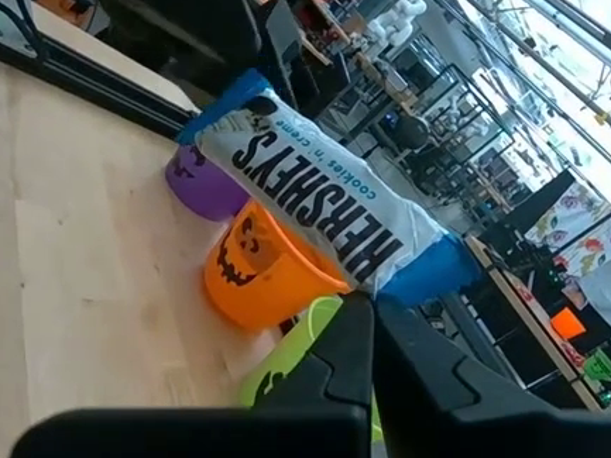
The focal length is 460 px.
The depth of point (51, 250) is 40.2 centimetres.
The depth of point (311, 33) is 398.2 centimetres.
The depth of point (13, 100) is 49.0 centimetres.
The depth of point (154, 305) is 44.8 centimetres.
